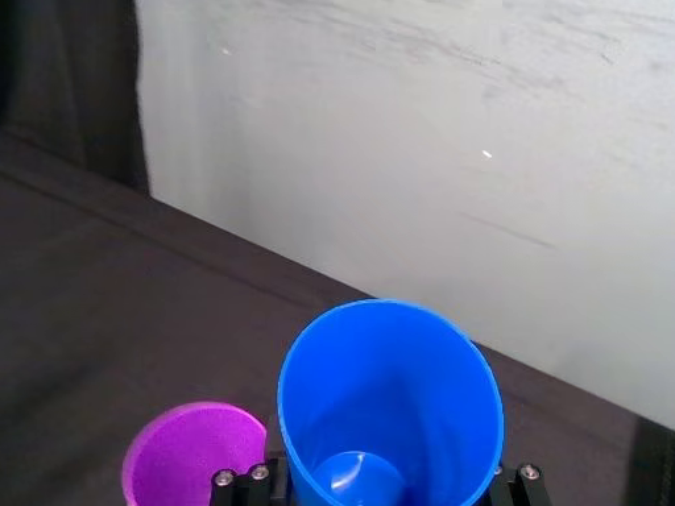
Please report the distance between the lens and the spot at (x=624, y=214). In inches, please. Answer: 22.2 inches
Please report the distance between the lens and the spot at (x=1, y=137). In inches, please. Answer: 25.2 inches
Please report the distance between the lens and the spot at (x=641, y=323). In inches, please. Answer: 24.2 inches
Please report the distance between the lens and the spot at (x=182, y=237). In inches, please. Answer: 20.0 inches
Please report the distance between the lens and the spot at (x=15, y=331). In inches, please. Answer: 15.5 inches
